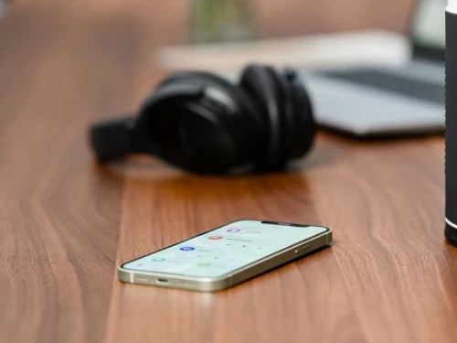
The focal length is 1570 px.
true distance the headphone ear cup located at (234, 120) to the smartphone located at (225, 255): 19 cm
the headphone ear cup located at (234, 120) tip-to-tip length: 8 cm
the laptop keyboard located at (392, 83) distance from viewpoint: 152 cm
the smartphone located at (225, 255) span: 14 cm
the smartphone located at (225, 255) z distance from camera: 102 cm
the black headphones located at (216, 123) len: 17 cm
